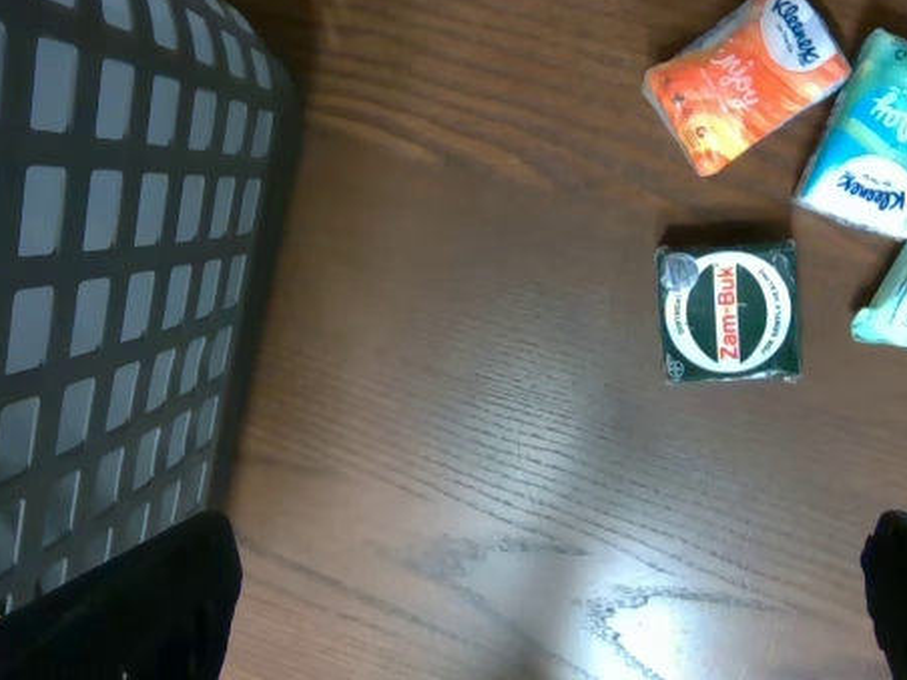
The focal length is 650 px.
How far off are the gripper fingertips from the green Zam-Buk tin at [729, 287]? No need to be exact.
Estimated at 0.22 m.
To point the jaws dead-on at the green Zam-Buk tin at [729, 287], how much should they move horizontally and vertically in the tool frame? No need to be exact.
The gripper should go 0.08 m to the right and 0.04 m down.
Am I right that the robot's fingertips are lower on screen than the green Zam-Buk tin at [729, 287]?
Yes.
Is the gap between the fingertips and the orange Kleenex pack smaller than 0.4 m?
Yes
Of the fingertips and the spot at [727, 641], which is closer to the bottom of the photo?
The spot at [727, 641] is closer to the bottom edge than the fingertips.
